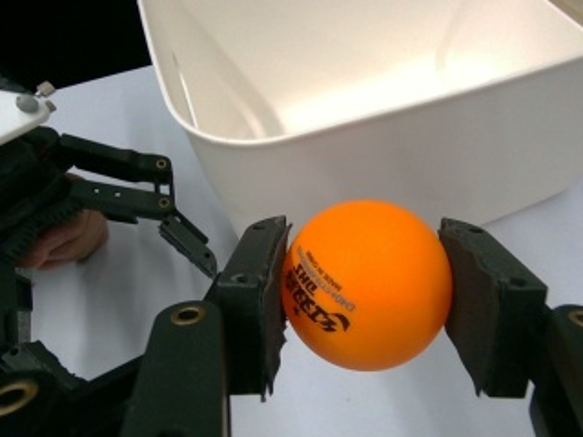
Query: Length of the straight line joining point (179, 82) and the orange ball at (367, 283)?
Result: around 6.9 inches
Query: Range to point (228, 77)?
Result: around 11.8 inches
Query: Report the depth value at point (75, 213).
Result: around 8.4 inches
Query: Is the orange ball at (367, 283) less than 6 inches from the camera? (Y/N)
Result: Y
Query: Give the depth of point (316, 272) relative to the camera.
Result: around 2.8 inches
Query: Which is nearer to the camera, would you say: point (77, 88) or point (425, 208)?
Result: point (425, 208)
